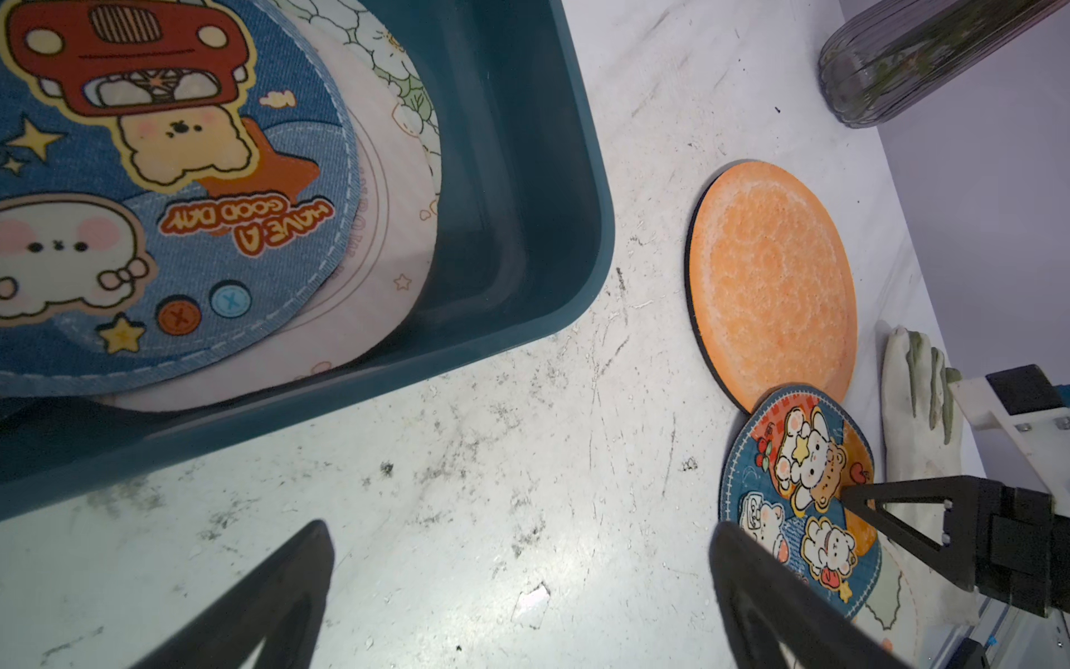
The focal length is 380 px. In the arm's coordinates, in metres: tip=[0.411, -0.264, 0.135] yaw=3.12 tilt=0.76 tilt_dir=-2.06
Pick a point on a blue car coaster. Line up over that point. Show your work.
Blue car coaster: pixel (145, 203)
Spot straight below the gripper: (445, 475)
Error right in the picture: about -0.123 m
Error up in the picture: about 0.104 m
Picture right, in the arm's axes = (cos(yaw), sin(yaw)) = (cos(3.12), sin(3.12)) = (-1.000, 0.022)
Picture up, in the arm's axes = (-sin(yaw), cos(yaw)) = (-0.022, -1.000)
Move = error right * picture right + error up * picture up = -0.123 * (-1.000, 0.022) + 0.104 * (-0.022, -1.000) = (0.121, -0.107) m
Goal = tip + move = (0.411, -0.264) + (0.121, -0.107) = (0.532, -0.371) m
Length of the move = sqrt(0.121^2 + (-0.107)^2) = 0.162 m
Lined up before moving (within 0.02 m)? 0.162 >= 0.02, so no
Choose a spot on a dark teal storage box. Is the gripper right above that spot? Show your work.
Dark teal storage box: pixel (520, 203)
Spot straight below the gripper: (445, 475)
Error right in the picture: about 0.035 m
Error up in the picture: about 0.141 m
Picture right, in the arm's axes = (cos(yaw), sin(yaw)) = (cos(3.12), sin(3.12)) = (-1.000, 0.022)
Picture up, in the arm's axes = (-sin(yaw), cos(yaw)) = (-0.022, -1.000)
Move = error right * picture right + error up * picture up = 0.035 * (-1.000, 0.022) + 0.141 * (-0.022, -1.000) = (-0.038, -0.140) m
Goal = tip + move = (0.411, -0.264) + (-0.038, -0.140) = (0.373, -0.404) m
Length of the move = sqrt((-0.038)^2 + (-0.140)^2) = 0.145 m
Lined up (within 0.02 m)? 0.145 >= 0.02, so no
